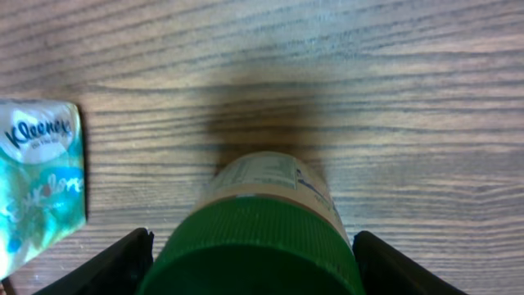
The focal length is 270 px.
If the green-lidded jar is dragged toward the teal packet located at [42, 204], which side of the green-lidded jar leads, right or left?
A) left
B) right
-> A) left
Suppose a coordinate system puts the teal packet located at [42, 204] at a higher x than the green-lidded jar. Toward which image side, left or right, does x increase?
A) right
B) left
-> B) left
